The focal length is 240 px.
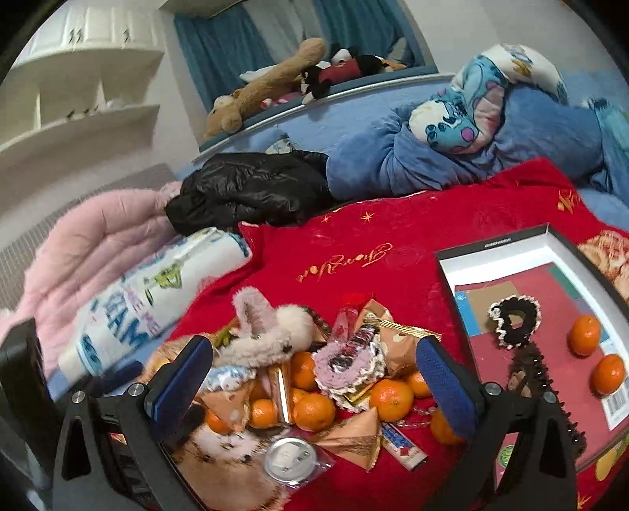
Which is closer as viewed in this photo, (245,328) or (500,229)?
(245,328)

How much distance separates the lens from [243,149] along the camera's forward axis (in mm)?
1237

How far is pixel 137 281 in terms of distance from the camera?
539mm

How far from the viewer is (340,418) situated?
0.197 meters

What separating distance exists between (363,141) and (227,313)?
604 millimetres

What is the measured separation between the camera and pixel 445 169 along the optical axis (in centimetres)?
54.7

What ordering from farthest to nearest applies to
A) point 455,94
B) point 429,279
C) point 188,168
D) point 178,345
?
1. point 188,168
2. point 455,94
3. point 178,345
4. point 429,279

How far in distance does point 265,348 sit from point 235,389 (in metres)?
0.052

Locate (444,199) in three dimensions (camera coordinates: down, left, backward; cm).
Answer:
(-15.7, -30.1, -48.5)

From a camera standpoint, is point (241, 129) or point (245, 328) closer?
point (245, 328)

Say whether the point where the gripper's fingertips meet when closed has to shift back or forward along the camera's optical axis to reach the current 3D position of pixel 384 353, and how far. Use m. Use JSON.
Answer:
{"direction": "forward", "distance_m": 0.060}

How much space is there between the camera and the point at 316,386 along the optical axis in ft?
0.741

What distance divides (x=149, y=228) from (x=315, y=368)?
1.125 m

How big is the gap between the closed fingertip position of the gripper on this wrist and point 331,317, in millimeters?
208

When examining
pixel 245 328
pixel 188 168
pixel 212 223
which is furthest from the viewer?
pixel 188 168

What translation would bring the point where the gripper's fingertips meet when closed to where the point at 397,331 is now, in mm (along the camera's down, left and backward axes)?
(19, -72, -68)

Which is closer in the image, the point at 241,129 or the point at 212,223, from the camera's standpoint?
the point at 212,223

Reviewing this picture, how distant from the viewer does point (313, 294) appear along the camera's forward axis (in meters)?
0.398

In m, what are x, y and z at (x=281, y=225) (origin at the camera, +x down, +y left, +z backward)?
(-0.129, 0.098, -0.732)

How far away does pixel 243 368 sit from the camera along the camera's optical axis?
0.717 feet

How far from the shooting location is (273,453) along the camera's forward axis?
0.180 meters

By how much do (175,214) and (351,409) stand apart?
3.420 ft

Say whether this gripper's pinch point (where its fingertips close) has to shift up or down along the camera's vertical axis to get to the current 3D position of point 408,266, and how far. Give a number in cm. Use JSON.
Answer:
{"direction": "up", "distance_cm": 3.8}

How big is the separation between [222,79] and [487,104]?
1889 mm

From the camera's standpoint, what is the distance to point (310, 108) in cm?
104.5

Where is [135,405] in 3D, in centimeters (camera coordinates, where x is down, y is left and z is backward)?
(4.6, 5.9, -5.4)

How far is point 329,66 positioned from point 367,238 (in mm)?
1076
